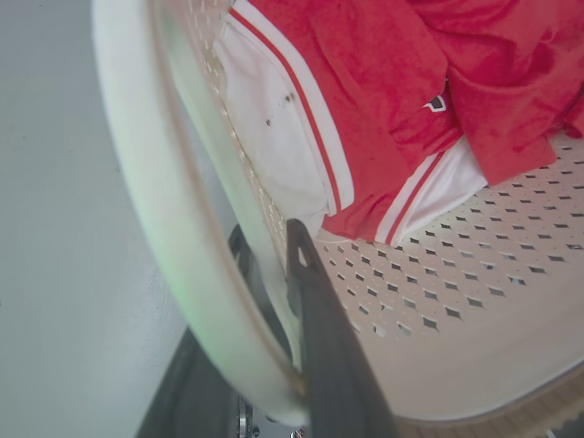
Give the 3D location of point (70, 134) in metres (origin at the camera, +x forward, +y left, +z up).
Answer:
(0.357, 0.281, 0.108)

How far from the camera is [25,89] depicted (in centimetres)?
34.2

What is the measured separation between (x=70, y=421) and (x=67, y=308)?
180mm

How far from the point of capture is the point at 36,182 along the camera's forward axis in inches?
14.30

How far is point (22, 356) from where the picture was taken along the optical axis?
0.400 m

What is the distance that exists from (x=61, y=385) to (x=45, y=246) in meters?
0.211

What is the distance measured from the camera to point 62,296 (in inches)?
15.47

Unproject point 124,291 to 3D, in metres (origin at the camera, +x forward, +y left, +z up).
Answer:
(0.402, 0.231, -0.101)

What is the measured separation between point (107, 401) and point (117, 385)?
0.098 ft

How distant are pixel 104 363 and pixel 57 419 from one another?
0.123 m

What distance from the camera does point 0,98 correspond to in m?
0.339

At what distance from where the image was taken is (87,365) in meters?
0.412

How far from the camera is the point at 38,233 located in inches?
14.76

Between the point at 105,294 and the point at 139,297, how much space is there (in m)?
0.047

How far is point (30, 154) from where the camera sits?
1.168 feet

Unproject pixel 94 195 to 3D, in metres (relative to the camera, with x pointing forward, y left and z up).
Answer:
(0.374, 0.258, 0.030)

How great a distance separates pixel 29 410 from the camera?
1.353 feet

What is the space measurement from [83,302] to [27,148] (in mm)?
216
